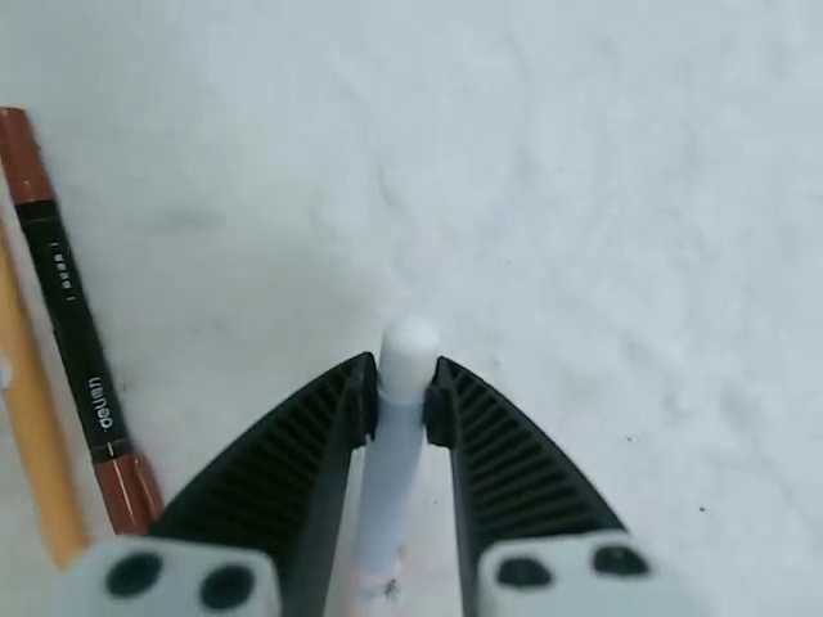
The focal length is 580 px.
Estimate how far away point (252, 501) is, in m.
0.092
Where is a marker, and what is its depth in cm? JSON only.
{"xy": [409, 350], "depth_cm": 13.0}
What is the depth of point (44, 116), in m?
0.174
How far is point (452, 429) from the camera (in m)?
0.119
